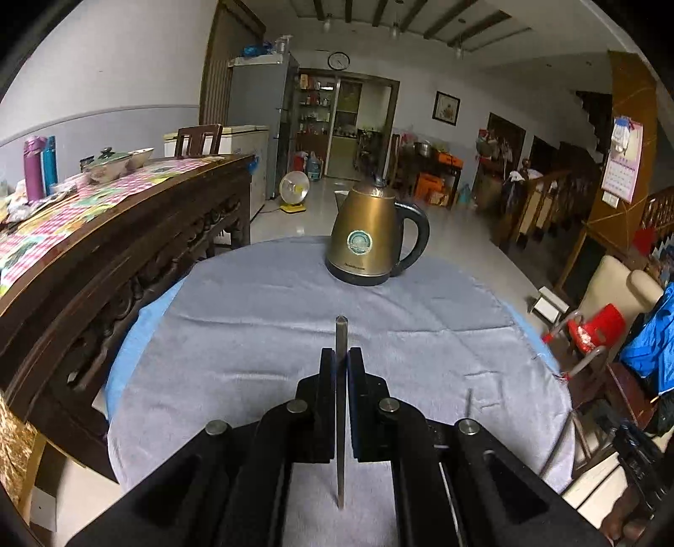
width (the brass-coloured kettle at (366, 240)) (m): 0.212
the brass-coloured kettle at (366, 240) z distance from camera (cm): 52.1
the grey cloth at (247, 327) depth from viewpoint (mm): 419
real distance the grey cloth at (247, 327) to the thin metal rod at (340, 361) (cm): 33.8
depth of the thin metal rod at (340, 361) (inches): 4.7
